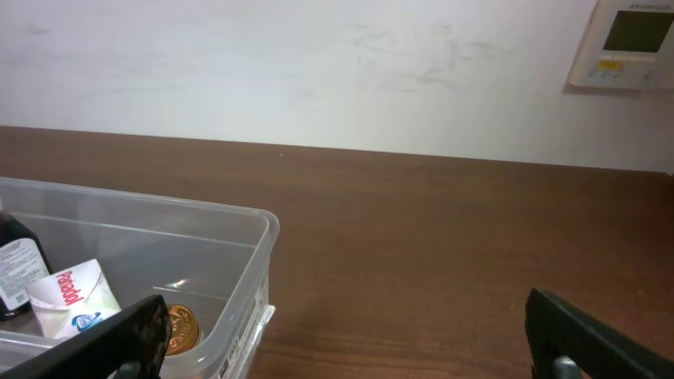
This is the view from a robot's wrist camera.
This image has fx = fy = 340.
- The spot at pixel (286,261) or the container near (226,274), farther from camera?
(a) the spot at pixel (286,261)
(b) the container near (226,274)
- a
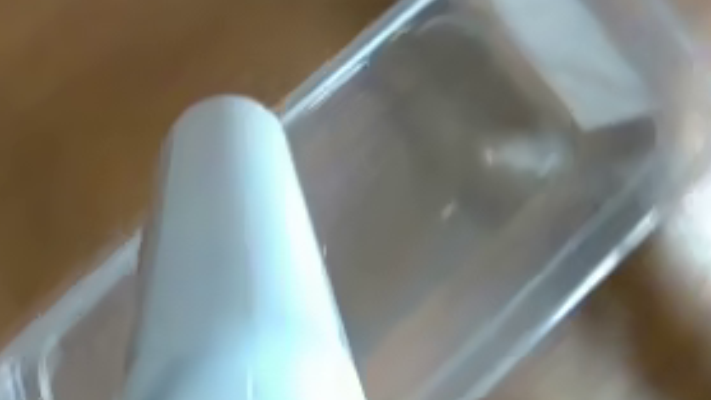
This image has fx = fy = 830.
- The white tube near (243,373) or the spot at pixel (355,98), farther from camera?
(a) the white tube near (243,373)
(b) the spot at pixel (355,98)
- b
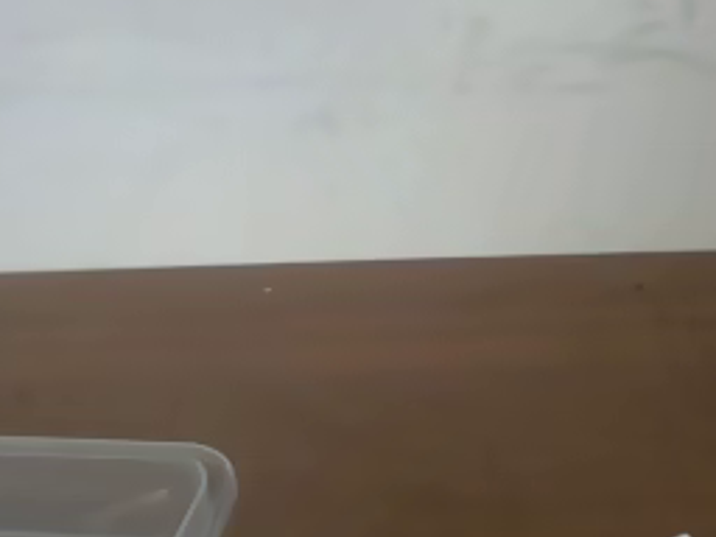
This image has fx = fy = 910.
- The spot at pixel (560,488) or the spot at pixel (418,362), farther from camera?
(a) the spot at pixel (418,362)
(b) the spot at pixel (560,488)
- a
